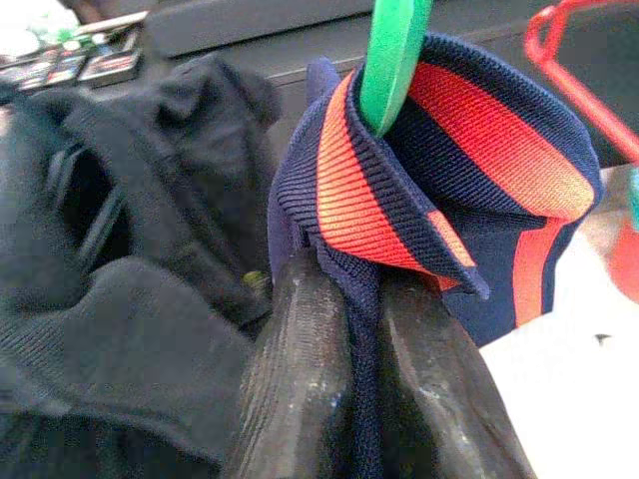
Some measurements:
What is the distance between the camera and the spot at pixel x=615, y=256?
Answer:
The depth of the spot at pixel x=615, y=256 is 927mm.
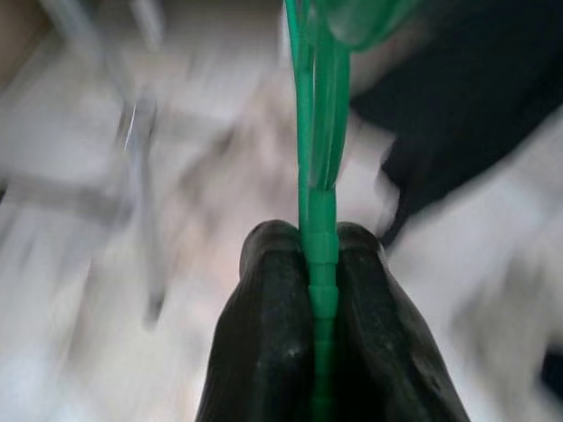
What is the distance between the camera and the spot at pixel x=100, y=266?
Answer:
The depth of the spot at pixel x=100, y=266 is 746mm.
